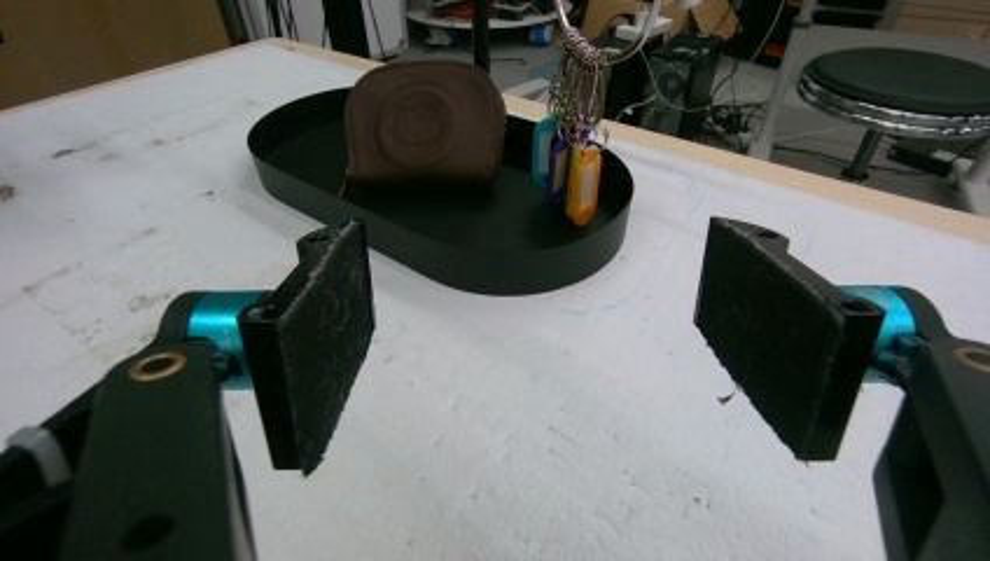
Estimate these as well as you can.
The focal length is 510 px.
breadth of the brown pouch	10.9 centimeters
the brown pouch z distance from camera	33.8 centimeters
